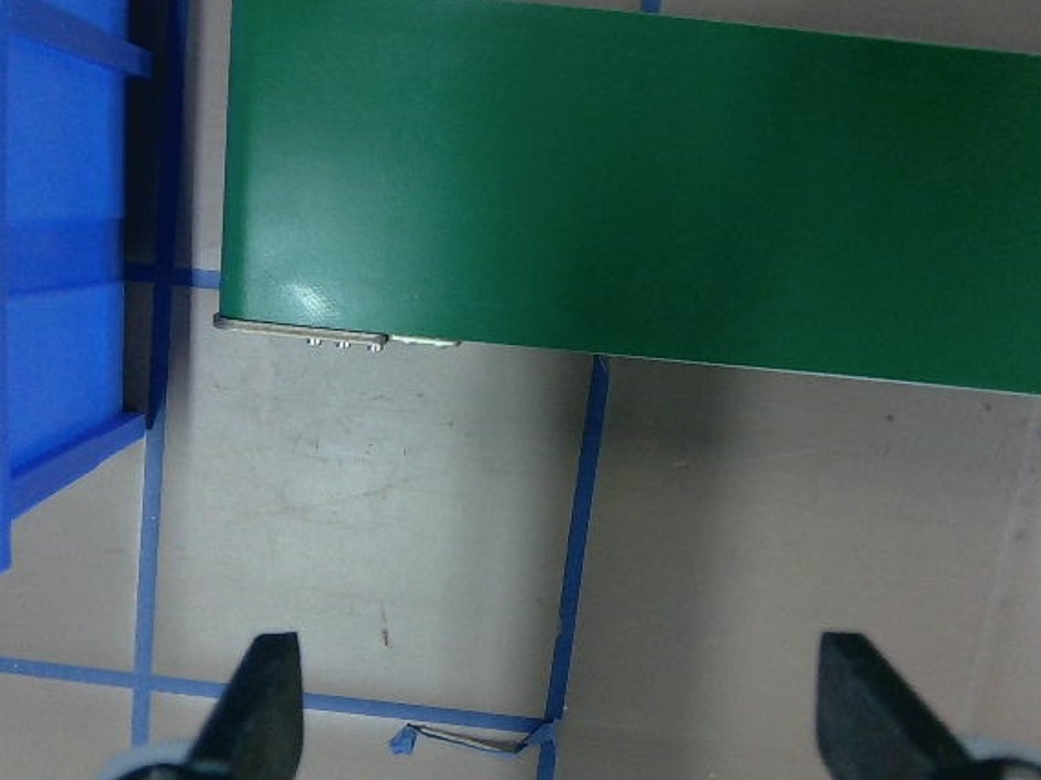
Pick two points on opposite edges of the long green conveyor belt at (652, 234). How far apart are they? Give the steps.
True size: about 14.8 cm
Endpoints: (641, 355), (673, 19)
Size in the image = sqrt((673 - 641)^2 + (355 - 19)^2) = 338 px
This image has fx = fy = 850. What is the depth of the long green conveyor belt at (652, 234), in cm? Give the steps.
Depth = focal length * true size / size in the image = 850 * 14.8 / 338 = 37.2 cm
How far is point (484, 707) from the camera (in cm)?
49.1
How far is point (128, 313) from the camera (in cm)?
45.8
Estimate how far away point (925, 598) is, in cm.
47.9
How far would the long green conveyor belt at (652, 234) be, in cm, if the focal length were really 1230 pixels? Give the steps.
Depth = focal length * true size / size in the image = 1230 * 14.8 / 338 = 53.9 cm
